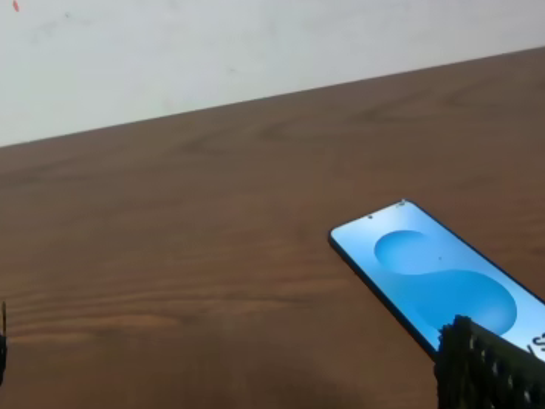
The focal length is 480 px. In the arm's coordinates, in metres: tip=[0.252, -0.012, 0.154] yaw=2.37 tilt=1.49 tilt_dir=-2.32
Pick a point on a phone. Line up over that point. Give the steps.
Phone: at (427, 273)
Going straight down, the gripper lands: below the picture
Gap right in the picture: about 0.106 m
Gap up in the picture: about 0.166 m
Picture right, in the arm's axes = (cos(yaw), sin(yaw)) = (cos(2.37), sin(2.37)) = (-0.717, 0.697)
Picture up, in the arm's axes = (-sin(yaw), cos(yaw)) = (-0.697, -0.717)
Move = gap right * picture right + gap up * picture up = 0.106 * (-0.717, 0.697) + 0.166 * (-0.697, -0.717) = (-0.192, -0.045) m
Target = tip + move = (0.252, -0.012) + (-0.192, -0.045) = (0.060, -0.057) m
Length of the move = sqrt((-0.192)^2 + (-0.045)^2) = 0.197 m
Already lined up (within 0.02 m)? 0.197 >= 0.02, so no
